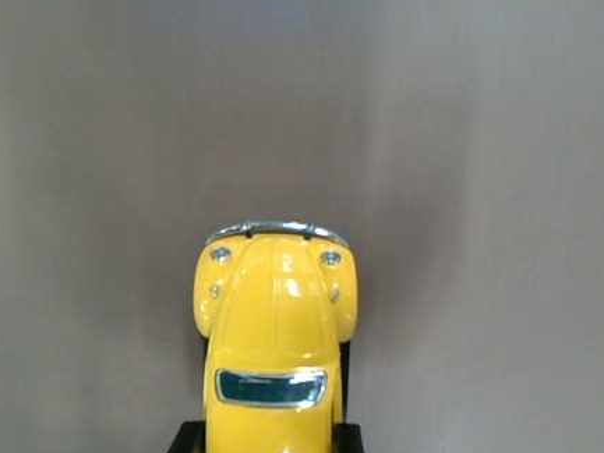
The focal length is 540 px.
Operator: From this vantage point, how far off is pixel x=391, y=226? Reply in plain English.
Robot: Its depth is about 16.4 cm.
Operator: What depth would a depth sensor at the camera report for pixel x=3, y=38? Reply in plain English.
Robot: It's roughly 16.7 cm from the lens.
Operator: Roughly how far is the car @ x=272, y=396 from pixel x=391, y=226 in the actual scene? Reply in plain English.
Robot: Looks like 6.1 cm.
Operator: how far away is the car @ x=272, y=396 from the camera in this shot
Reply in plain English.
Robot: Close to 14.1 cm.
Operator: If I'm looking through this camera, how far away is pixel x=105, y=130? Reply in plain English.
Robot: The camera is 16.8 cm from pixel x=105, y=130.
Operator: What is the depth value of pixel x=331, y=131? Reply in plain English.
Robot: 16.2 cm, roughly.
